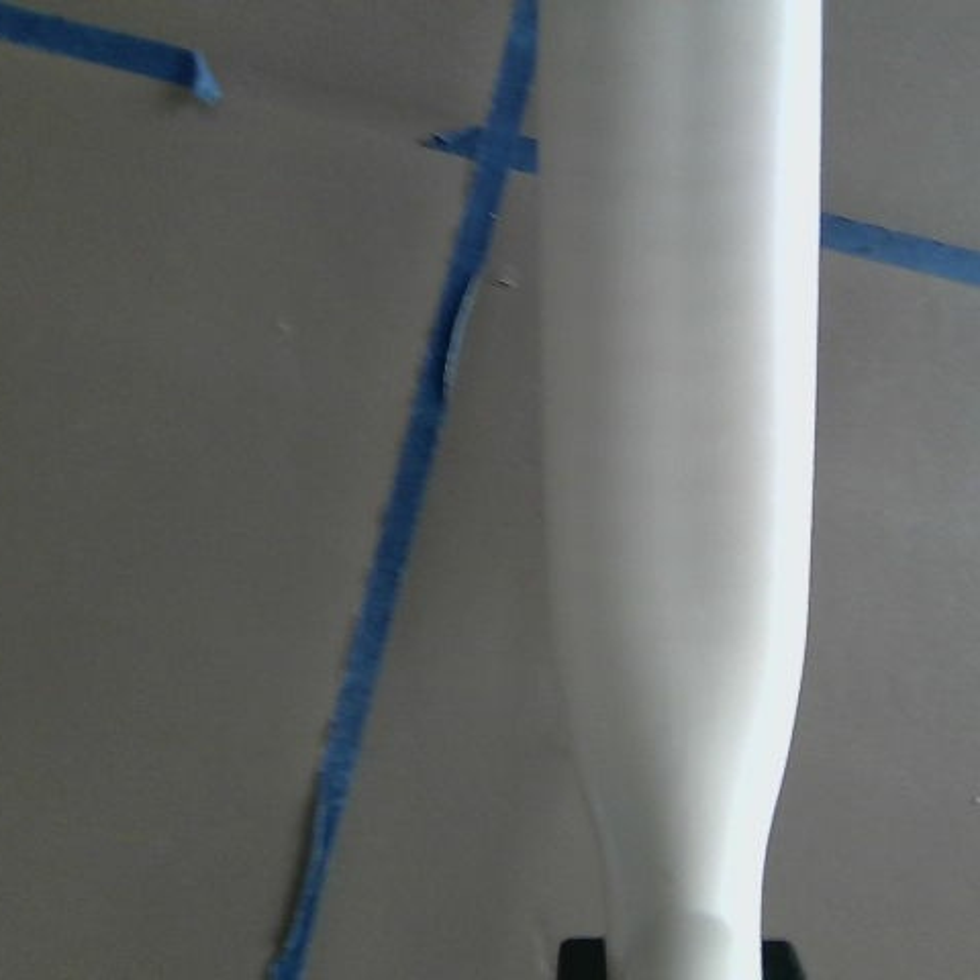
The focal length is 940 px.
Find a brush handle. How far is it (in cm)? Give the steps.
Pixel: (678, 107)
Endpoints: (548, 489), (809, 489)
Apparent size = 809 - 548 = 261 px
Physical size ≈ 3.3 cm
Depth = focal length · physical size / apparent size = 940 · 3.3 / 261 = 11.9 cm
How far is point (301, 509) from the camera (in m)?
0.283
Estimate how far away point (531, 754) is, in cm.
29.4
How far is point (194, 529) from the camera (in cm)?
28.1
